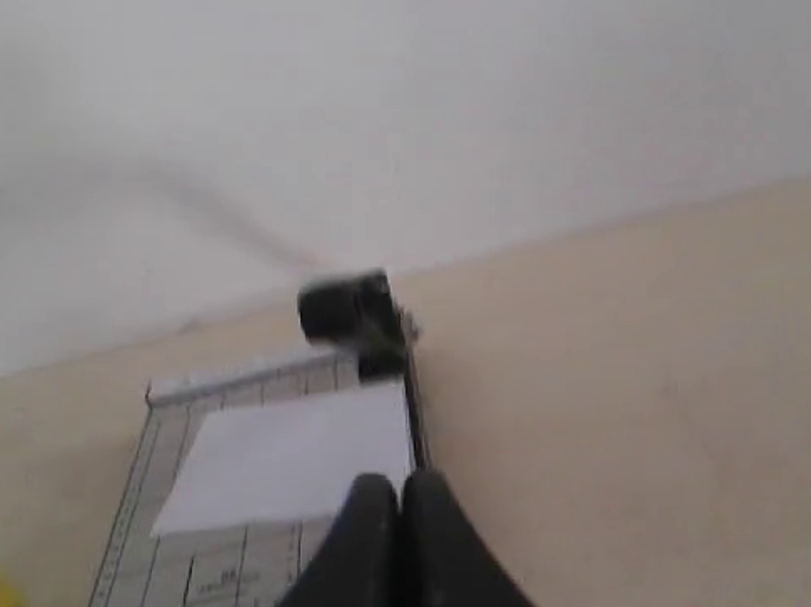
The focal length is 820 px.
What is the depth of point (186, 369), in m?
0.650
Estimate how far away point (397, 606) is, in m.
0.099
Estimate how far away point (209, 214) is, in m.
0.649
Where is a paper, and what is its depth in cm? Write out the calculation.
Pixel: (277, 462)
Edge pixels: (177, 478), (409, 439)
Span in pixels = sqrt((409 - 177)^2 + (478 - 439)^2) = 235 px
Real span: about 13.6 cm
Depth = focal length * real span / span in pixels = 820 * 13.6 / 235 = 47.5 cm
